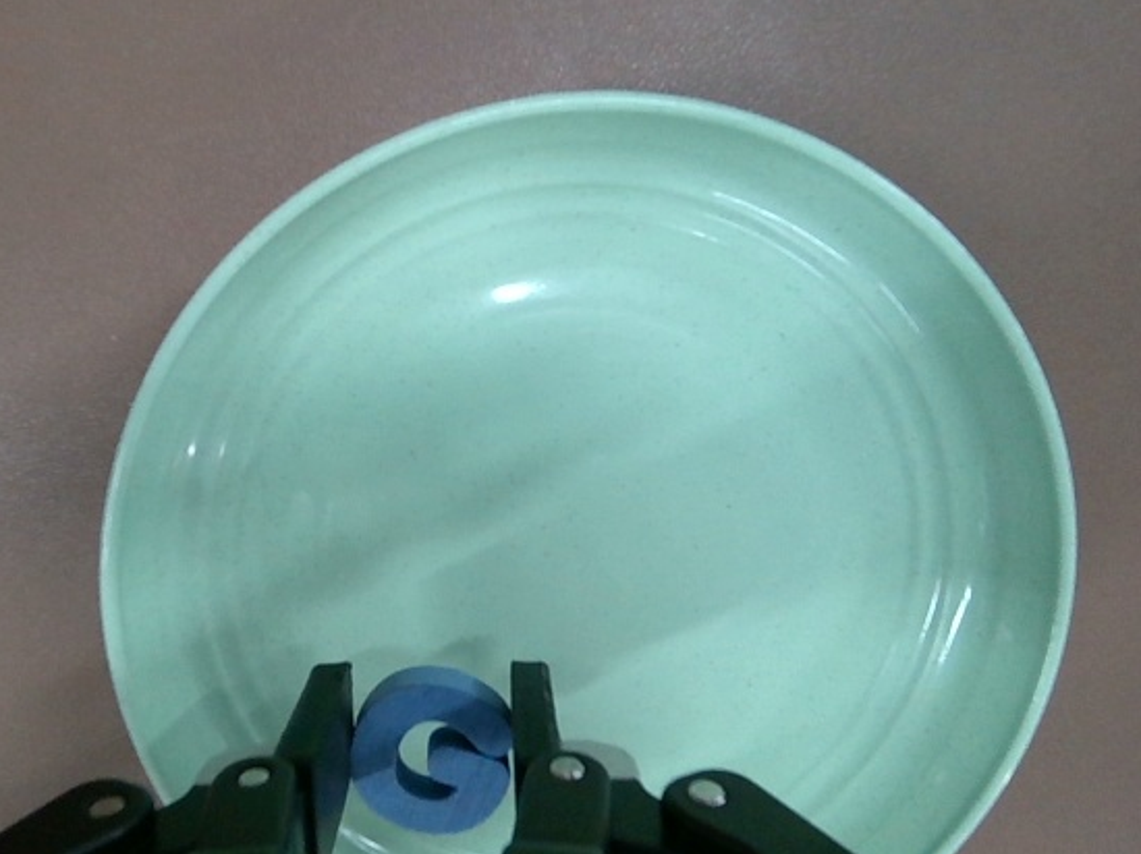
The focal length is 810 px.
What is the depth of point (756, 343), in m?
0.174
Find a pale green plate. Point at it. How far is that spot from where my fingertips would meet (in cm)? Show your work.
Where the fingertips would meet: at (428, 705), depth ≈ 16.4 cm
Pale green plate: at (617, 388), depth ≈ 17.6 cm
Ahead = object depth - fingertip depth = 17.6 - 16.4 = 1.2 cm
Right of the fingertips ≈ 4.0 cm
Down from the fingertips ≈ -6.5 cm
Straight-line distance = √(ahead² + right² + down²) = √(1.2² + 4.0² + (-6.5)²) = 7.7 cm
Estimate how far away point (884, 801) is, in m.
0.181
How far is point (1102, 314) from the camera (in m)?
0.181
